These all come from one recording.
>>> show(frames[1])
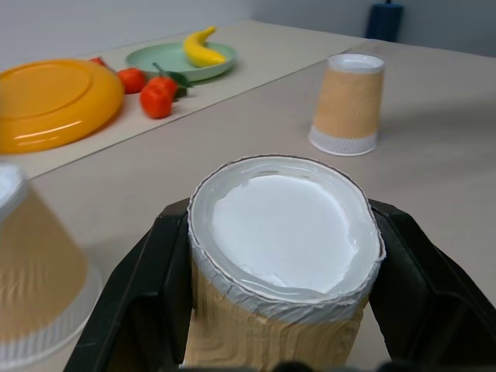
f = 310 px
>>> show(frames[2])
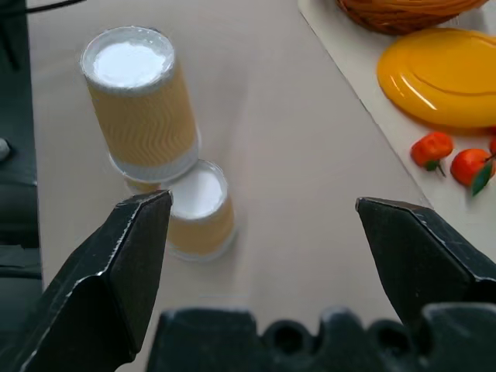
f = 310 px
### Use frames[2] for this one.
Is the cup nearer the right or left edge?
Left

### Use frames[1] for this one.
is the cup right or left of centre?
Right

